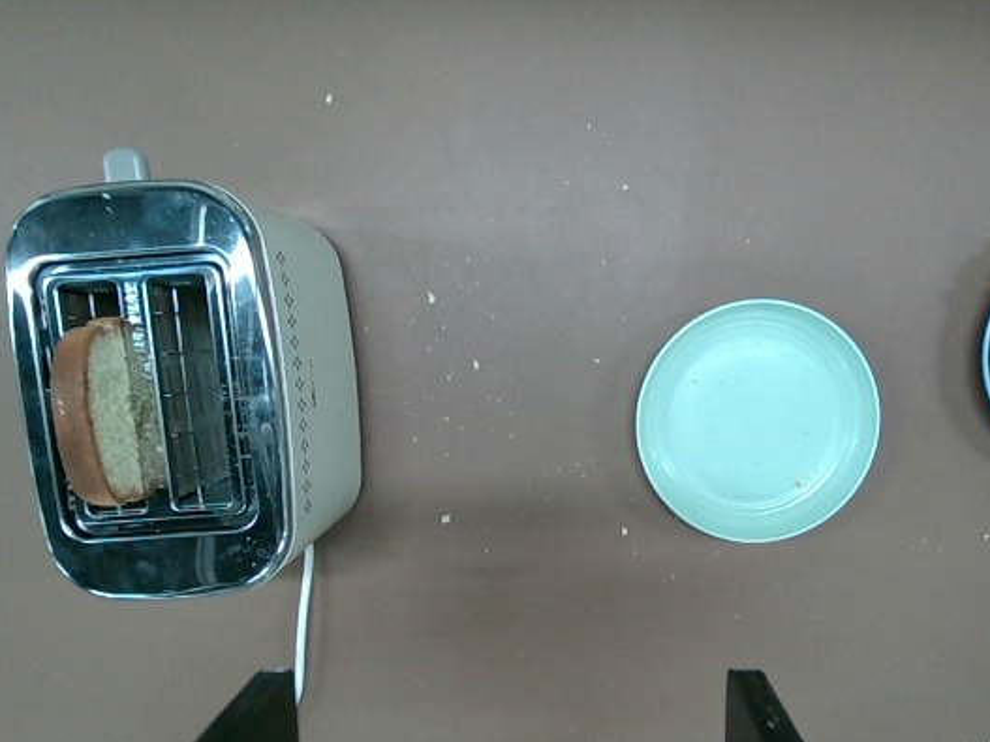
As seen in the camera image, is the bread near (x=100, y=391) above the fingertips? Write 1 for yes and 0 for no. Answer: 1
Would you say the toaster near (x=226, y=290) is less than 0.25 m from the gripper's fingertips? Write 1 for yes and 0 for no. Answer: 0
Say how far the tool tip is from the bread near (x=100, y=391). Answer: 13.1 in
